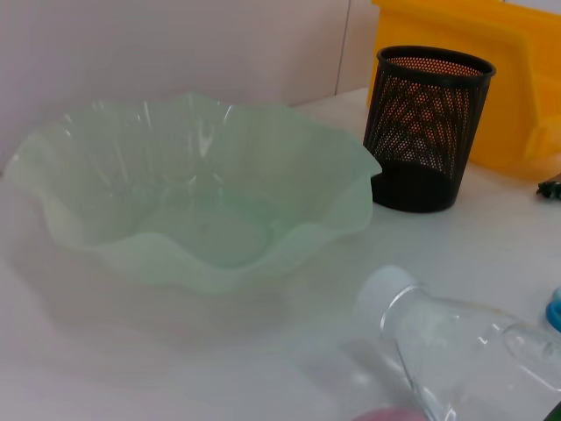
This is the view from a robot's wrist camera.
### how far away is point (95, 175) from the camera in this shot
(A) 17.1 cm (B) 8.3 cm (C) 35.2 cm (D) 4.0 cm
C

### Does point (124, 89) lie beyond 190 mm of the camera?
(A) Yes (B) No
A

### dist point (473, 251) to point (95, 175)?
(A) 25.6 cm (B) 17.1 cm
A

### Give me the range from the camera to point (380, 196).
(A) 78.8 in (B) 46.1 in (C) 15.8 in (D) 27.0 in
C

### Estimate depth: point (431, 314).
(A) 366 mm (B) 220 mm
B

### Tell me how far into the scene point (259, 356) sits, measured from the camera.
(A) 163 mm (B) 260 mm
B

